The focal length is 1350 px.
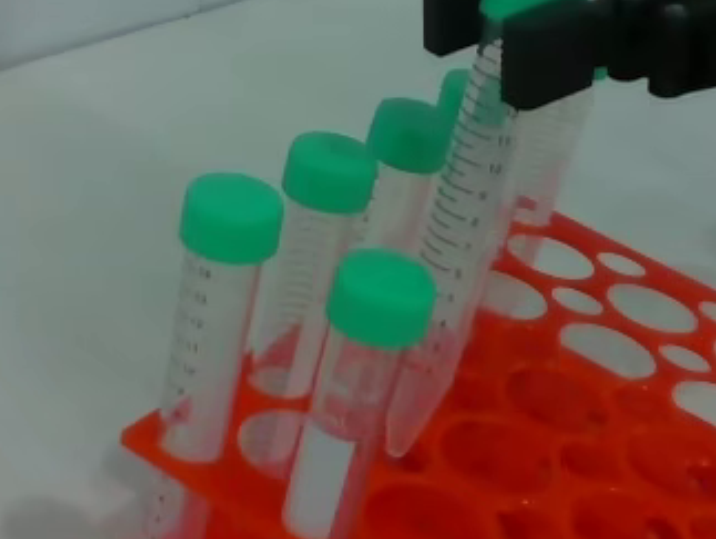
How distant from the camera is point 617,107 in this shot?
0.69 m

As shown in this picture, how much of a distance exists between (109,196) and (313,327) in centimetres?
18.6

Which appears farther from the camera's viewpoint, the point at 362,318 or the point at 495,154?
the point at 495,154

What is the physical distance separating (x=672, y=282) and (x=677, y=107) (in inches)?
11.24

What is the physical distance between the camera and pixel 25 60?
0.56 metres

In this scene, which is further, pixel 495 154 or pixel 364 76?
pixel 364 76

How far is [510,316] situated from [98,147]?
0.19 metres

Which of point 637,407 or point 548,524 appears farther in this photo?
point 637,407

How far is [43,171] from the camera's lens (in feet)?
1.56

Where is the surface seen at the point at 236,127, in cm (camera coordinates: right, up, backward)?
(-4.9, 5.8, -54.8)

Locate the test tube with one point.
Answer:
[471,247]

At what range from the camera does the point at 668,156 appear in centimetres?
64.4

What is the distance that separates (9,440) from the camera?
352mm

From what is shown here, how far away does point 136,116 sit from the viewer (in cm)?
53.4

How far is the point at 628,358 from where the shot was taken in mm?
425

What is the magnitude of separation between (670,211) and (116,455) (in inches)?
12.37

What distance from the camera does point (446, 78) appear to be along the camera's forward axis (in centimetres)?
35.0

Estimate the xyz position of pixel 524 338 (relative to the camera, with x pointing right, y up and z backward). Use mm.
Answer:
(47, -20, -383)
